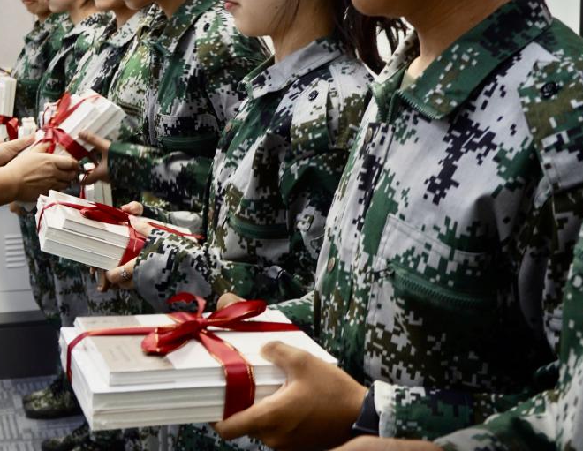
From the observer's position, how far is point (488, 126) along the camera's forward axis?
3.68 ft

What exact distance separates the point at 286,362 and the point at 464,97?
0.34 metres

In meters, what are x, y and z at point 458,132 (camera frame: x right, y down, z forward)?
(0.18, -0.10, 1.15)

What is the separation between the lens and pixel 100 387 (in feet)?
3.72

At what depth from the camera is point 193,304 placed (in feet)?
5.92

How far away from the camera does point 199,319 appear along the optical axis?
126 centimetres

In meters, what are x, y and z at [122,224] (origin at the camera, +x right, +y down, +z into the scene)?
(-0.33, 0.00, 2.06)

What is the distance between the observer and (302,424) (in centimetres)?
116

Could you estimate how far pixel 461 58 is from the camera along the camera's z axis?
3.82 feet

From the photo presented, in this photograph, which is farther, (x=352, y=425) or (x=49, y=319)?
(x=49, y=319)

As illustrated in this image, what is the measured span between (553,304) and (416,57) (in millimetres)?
397

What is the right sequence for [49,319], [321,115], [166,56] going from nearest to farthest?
1. [321,115]
2. [166,56]
3. [49,319]

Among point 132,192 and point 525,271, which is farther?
point 132,192

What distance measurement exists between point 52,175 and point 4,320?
2091 mm

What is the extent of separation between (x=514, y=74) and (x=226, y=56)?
51.1 inches

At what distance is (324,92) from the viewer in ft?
5.58

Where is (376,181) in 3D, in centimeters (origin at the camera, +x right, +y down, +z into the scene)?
(10, -5, 124)

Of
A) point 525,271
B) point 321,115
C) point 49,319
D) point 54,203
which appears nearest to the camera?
point 525,271

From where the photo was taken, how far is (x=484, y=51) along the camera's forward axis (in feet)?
3.79

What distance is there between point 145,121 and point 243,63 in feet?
1.30

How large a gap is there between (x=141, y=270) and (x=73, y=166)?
0.51m

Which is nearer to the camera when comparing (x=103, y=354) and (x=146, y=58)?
(x=103, y=354)

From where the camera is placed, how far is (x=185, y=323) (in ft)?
4.04
